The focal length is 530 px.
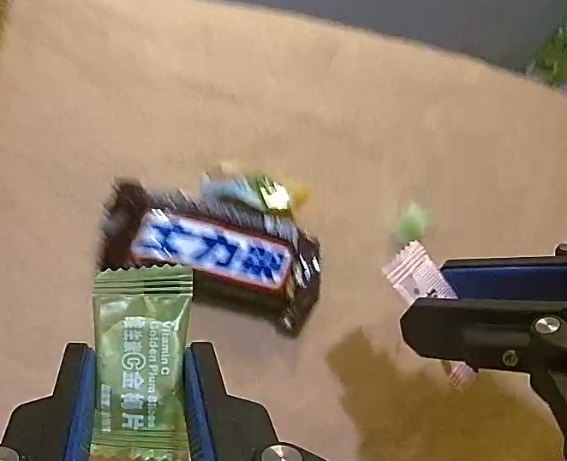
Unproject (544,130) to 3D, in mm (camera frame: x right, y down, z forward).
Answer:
(210, -74, 376)

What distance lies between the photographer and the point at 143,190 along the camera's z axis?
178mm

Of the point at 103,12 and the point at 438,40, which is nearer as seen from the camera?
the point at 103,12

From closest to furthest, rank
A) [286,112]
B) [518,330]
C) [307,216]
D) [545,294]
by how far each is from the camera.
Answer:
[518,330] → [545,294] → [307,216] → [286,112]

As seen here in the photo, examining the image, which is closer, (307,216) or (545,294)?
(545,294)

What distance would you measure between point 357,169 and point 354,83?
0.061m

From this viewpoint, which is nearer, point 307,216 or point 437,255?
point 307,216

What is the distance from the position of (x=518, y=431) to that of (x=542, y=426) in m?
0.022

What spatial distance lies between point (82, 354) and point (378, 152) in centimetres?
19.2

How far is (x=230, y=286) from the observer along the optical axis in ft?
0.567

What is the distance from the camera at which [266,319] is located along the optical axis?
0.617ft

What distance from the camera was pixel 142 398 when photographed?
0.113 meters

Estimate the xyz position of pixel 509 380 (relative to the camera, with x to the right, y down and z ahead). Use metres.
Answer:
(0.112, 0.070, 0.232)

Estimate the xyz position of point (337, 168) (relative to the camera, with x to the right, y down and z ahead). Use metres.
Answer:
(0.025, -0.028, 0.242)

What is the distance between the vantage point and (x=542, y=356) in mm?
118

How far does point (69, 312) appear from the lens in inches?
6.16

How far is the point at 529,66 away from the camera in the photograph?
0.927 metres

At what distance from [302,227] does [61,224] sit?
95 mm

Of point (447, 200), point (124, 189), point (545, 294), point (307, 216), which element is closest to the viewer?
point (545, 294)

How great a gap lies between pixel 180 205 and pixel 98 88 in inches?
2.85

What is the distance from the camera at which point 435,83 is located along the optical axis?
326mm

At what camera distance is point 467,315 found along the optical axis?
142 millimetres

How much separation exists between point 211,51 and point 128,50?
0.138 feet
